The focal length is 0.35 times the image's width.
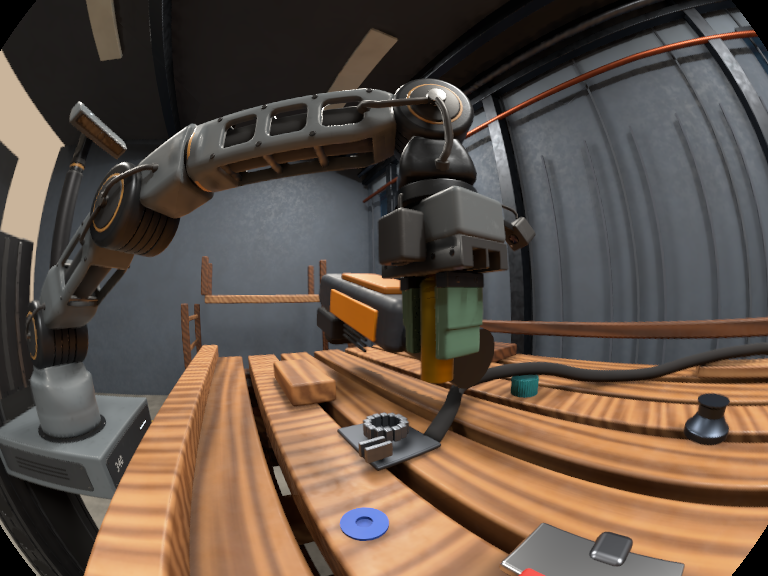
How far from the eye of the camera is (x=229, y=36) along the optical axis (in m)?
1.336

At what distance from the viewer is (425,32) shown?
5.184 ft

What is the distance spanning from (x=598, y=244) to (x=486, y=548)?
6.110 feet

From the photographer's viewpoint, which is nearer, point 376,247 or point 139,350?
point 139,350

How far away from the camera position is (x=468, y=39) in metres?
1.445

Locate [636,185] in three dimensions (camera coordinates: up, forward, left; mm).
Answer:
(643, 1093, -1584)

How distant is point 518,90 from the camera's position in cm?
173.7

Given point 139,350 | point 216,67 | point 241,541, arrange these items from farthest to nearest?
point 139,350, point 216,67, point 241,541

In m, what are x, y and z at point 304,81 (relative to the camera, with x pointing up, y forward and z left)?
(2.129, 2.157, 0.820)

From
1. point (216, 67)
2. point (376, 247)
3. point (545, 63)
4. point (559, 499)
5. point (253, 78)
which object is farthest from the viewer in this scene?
point (376, 247)

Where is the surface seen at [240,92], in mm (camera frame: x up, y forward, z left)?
(2112, 2116, 1550)

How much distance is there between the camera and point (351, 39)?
166.0cm

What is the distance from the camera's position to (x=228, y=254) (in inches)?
119.01

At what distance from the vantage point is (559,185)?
159.8cm

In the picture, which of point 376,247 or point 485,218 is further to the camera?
point 376,247

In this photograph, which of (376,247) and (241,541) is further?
(376,247)

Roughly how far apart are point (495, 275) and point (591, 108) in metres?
1.597

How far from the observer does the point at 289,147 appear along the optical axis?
7.48 inches

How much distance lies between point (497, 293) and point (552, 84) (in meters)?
1.860

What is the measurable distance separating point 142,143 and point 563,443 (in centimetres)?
469.2

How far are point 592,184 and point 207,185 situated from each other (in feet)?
6.743

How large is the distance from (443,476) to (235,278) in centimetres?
338.4

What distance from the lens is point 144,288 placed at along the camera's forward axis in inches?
94.89
